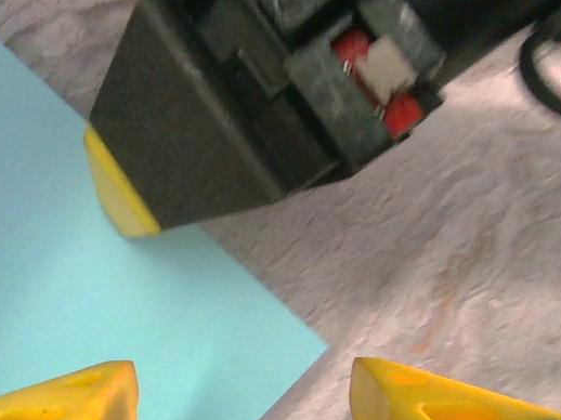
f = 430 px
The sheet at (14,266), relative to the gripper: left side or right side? left
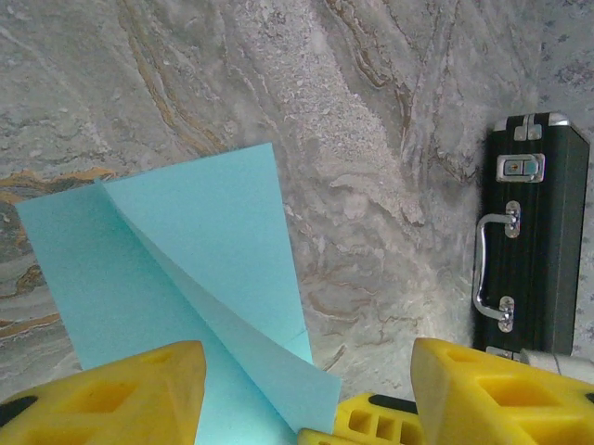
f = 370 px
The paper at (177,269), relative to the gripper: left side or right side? left
